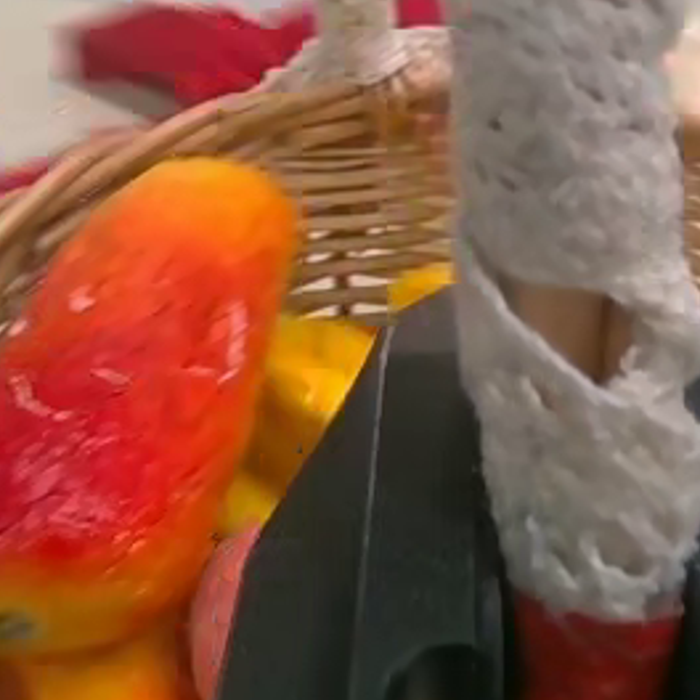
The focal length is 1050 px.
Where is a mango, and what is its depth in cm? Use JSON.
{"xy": [57, 521], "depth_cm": 16.4}
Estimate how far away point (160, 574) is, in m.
0.172
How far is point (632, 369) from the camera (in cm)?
5.7
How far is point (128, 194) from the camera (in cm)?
21.6
